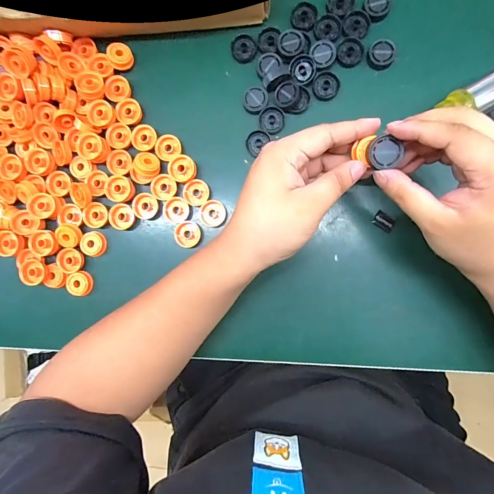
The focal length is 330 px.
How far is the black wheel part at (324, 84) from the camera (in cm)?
31.9
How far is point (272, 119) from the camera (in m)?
0.318
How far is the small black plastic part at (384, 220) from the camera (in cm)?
31.7
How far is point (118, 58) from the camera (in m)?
0.323
